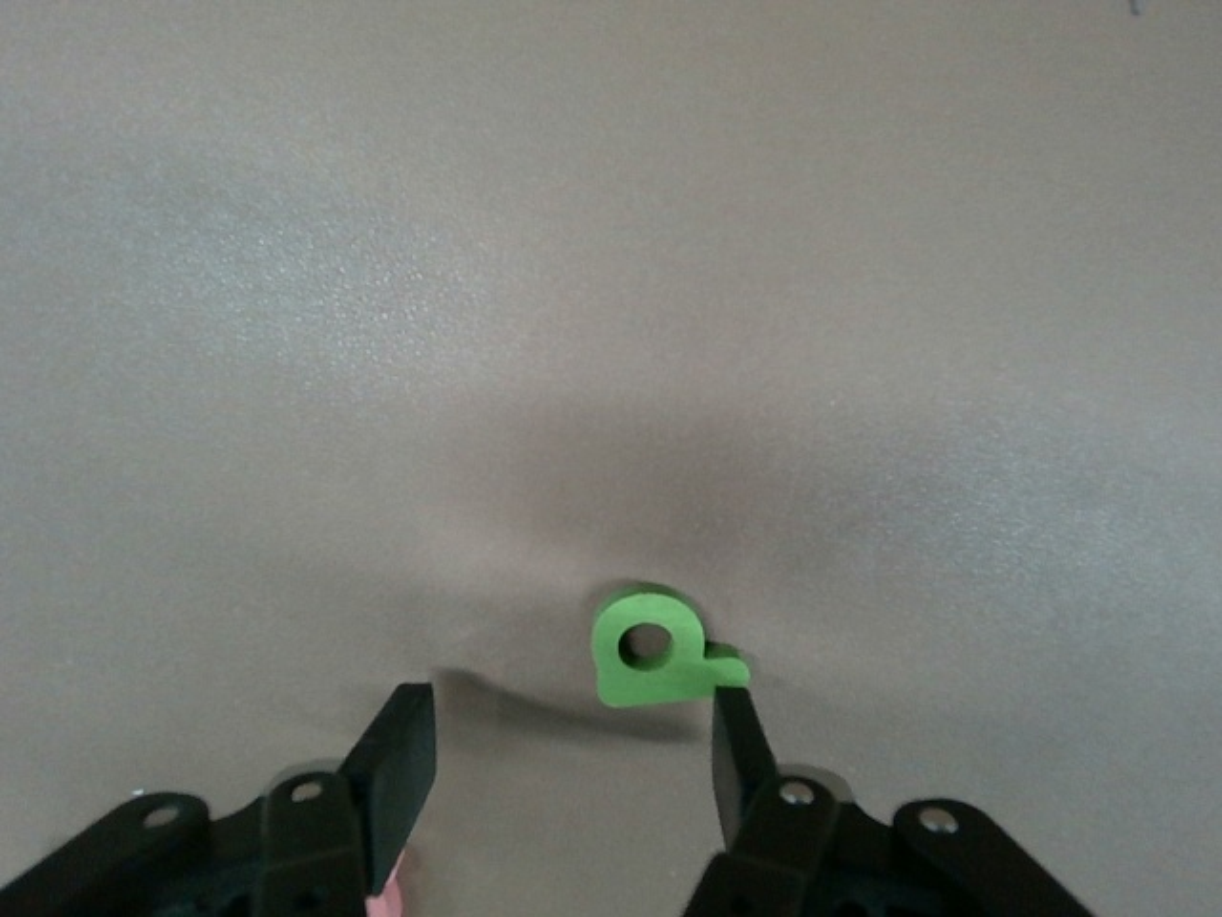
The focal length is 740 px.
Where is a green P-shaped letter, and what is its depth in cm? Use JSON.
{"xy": [694, 667], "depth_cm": 15.9}
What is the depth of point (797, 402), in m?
0.160
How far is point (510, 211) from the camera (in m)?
0.156
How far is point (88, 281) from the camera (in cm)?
15.6
